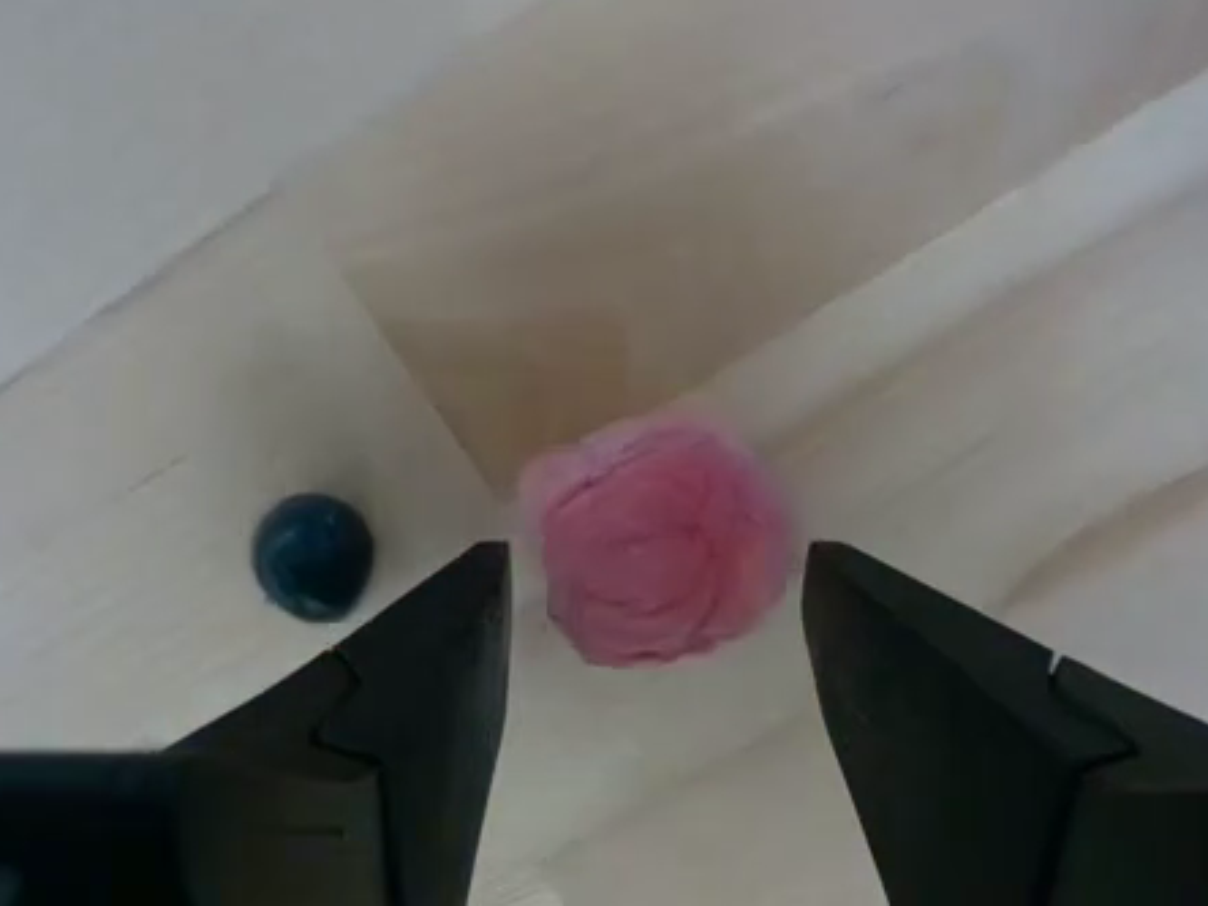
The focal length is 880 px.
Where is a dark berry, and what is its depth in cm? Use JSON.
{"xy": [311, 553], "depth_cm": 11.3}
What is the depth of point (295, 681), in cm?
6.9
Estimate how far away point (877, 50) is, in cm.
10.4
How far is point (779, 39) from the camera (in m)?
0.10
